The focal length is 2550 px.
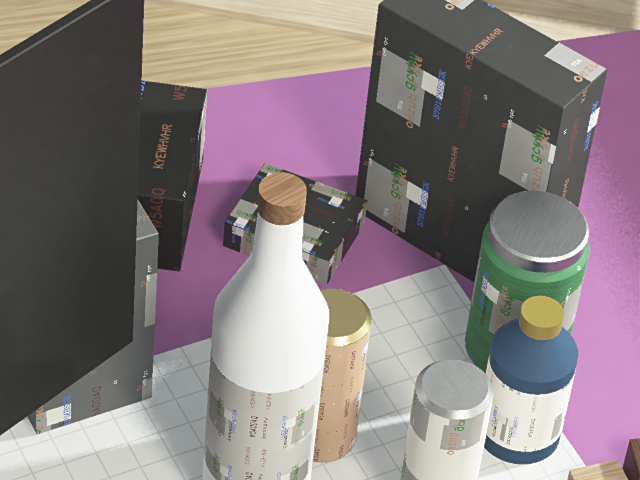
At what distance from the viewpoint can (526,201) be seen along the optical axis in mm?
1835

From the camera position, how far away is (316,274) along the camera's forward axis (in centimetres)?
194.6

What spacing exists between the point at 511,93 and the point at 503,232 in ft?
0.327

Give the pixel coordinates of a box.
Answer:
[469, 122]

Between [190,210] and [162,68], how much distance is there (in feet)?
3.582

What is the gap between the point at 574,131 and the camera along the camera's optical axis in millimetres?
1834

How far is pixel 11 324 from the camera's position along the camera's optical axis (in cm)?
161.9

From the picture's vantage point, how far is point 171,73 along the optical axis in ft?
9.970

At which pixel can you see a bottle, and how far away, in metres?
[267,351], 1.646 metres

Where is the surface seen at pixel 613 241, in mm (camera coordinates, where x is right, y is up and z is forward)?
(231, -1, 2007)

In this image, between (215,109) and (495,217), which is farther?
(215,109)

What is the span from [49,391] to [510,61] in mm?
409

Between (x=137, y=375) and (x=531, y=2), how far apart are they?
1440 millimetres

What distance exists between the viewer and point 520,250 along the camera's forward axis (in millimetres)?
1800

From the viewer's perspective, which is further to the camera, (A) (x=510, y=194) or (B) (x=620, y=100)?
(B) (x=620, y=100)

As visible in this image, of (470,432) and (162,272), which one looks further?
(162,272)

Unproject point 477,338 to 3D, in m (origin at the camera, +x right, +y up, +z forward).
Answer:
(0.116, -0.073, 1.879)

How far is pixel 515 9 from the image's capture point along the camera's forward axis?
10.331ft

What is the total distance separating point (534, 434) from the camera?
1818 mm
